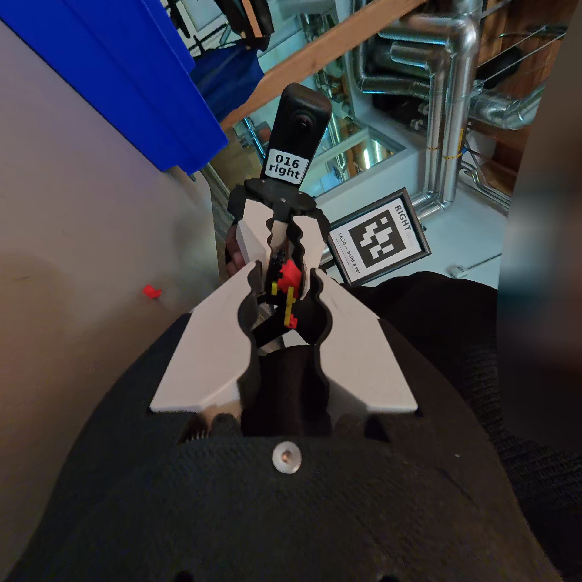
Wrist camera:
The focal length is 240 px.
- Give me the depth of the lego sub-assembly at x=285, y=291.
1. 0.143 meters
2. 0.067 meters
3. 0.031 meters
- 1
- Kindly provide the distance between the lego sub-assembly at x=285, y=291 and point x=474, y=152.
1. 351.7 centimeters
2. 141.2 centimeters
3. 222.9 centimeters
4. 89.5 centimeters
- 1
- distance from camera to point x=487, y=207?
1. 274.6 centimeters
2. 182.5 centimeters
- 1
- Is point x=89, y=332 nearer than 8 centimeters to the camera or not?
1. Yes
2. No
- 2
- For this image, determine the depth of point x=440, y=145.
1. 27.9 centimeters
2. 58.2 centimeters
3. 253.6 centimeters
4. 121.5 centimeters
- 3
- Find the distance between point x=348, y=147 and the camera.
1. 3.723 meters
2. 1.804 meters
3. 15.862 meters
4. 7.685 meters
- 1
